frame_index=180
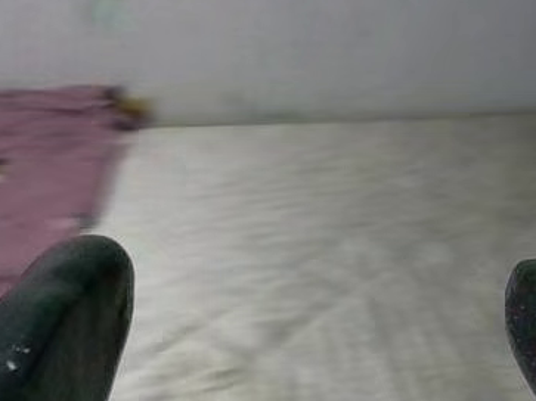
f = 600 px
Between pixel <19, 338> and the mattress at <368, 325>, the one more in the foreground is pixel <19, 338>.
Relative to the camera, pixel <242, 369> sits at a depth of 25.3 inches.
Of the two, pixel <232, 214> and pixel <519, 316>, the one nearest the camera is pixel <519, 316>.
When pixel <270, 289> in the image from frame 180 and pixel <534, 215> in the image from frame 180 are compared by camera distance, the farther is pixel <534, 215> in the image from frame 180.
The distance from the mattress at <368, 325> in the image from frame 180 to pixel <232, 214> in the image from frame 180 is 13.4 inches.
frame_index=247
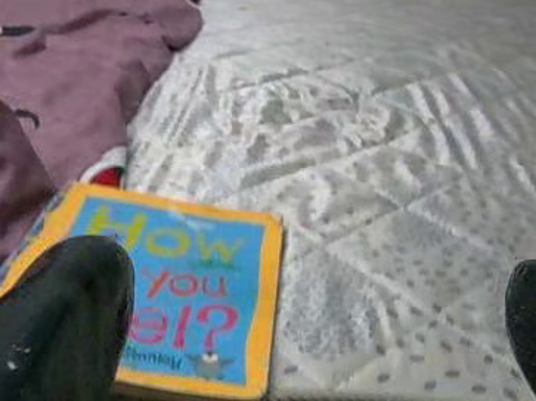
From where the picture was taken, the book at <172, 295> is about 14.4 inches away.
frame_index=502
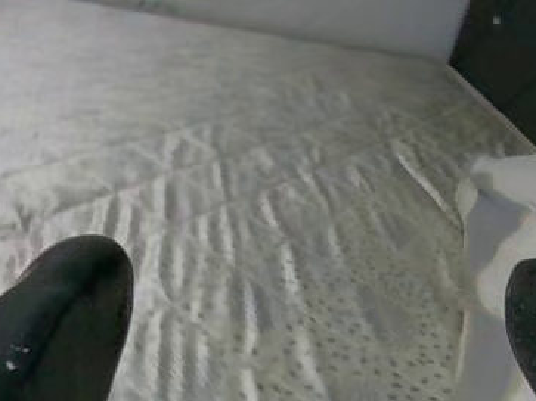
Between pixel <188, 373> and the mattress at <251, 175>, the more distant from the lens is the mattress at <251, 175>.
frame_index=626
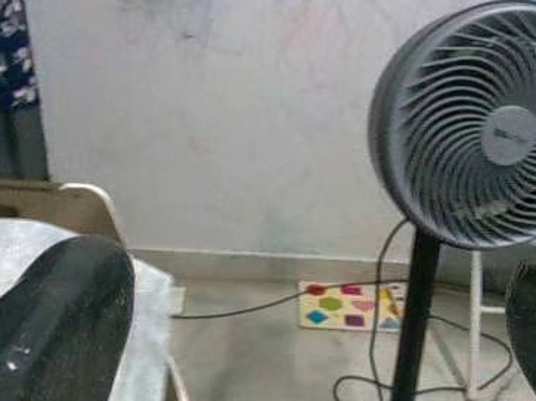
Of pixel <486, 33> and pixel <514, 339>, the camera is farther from pixel <486, 33>.
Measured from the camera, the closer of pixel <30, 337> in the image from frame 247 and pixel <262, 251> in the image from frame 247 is pixel <30, 337> in the image from frame 247.
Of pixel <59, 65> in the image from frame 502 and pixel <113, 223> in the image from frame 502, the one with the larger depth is pixel <59, 65> in the image from frame 502.
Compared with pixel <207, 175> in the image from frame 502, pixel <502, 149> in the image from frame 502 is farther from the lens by 11.2 inches.
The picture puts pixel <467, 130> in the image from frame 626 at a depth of 23.7 inches.
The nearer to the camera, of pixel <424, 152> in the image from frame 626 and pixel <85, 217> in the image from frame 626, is pixel <85, 217> in the image from frame 626.
